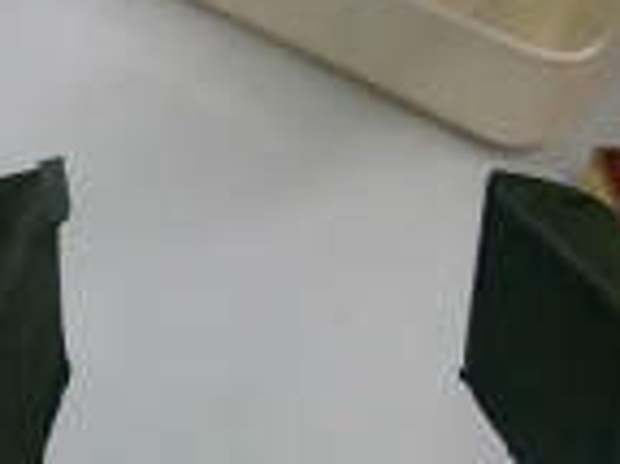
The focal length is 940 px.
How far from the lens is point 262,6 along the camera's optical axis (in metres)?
0.398

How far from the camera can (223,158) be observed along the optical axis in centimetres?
35.6

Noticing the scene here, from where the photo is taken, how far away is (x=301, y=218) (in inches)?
13.38

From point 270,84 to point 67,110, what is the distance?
0.085m

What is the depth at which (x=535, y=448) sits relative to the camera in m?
0.098

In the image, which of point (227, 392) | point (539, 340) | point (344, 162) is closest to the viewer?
point (539, 340)

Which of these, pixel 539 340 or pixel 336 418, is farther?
pixel 336 418

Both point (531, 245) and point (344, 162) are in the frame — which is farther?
point (344, 162)

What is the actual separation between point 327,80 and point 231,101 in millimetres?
45

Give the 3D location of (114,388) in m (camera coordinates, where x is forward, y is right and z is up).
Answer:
(0.273, -0.058, -0.046)

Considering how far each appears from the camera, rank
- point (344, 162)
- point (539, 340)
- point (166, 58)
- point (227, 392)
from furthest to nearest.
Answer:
point (166, 58), point (344, 162), point (227, 392), point (539, 340)

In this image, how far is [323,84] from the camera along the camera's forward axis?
398mm

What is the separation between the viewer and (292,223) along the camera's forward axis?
337mm

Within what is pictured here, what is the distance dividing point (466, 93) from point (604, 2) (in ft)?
0.273

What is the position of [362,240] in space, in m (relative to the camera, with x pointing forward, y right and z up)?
(0.337, 0.017, -0.003)

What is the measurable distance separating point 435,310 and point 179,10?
190 millimetres

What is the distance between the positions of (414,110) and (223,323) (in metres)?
0.142

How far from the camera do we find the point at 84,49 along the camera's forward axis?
391 mm

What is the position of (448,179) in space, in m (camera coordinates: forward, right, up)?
(0.368, 0.051, 0.019)

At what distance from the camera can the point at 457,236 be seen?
1.136 ft

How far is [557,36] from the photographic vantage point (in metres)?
0.394
